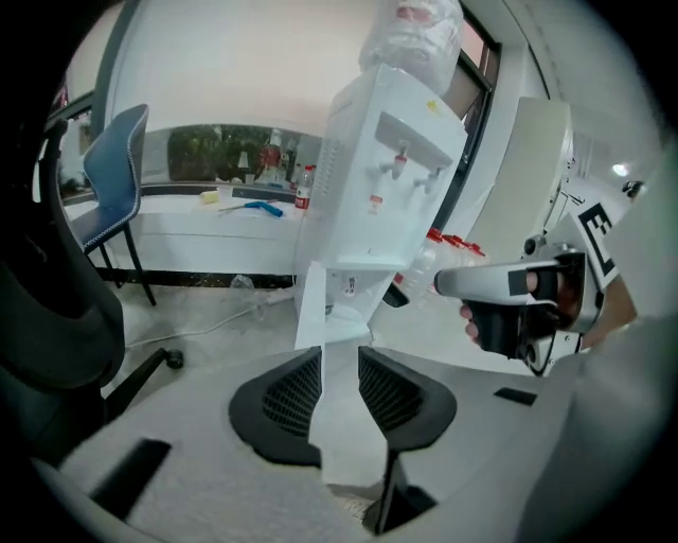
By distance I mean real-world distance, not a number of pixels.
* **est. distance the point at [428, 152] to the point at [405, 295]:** 0.639 m.
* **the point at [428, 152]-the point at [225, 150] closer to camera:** The point at [428, 152].
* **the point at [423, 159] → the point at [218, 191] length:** 0.721 m.
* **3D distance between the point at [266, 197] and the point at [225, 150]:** 0.386 m.
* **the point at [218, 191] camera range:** 0.521 m.
